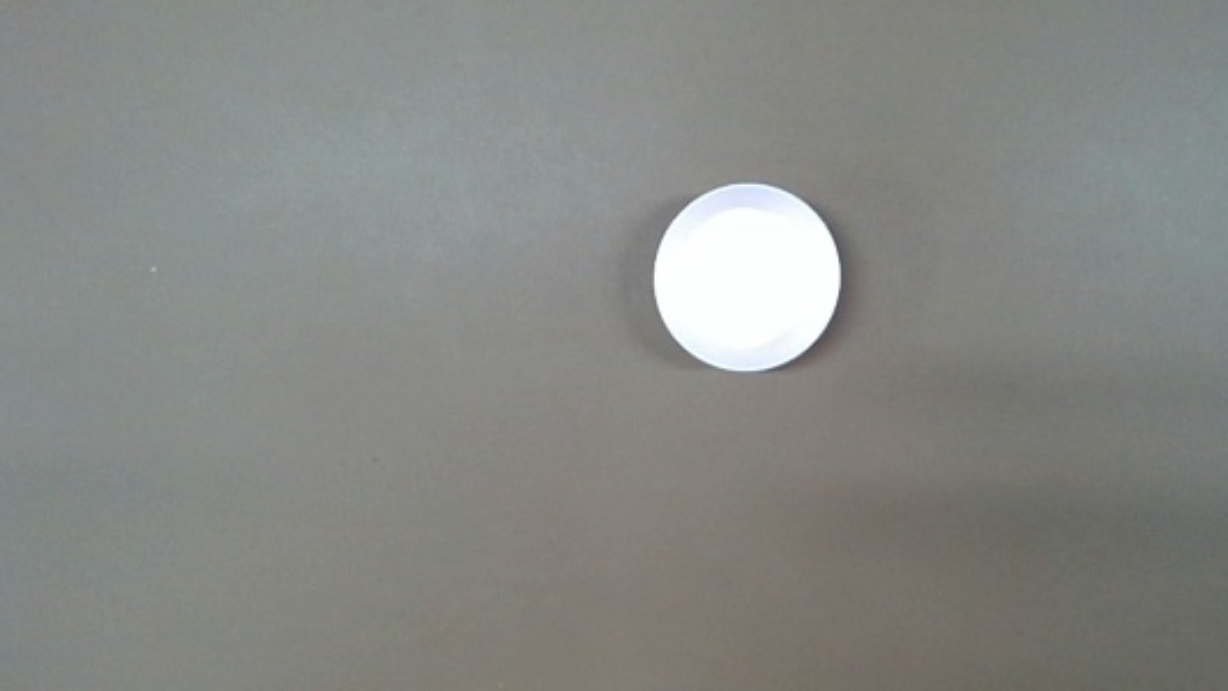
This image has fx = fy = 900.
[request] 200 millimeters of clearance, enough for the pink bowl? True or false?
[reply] True
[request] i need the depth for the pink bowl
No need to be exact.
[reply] 611 millimeters
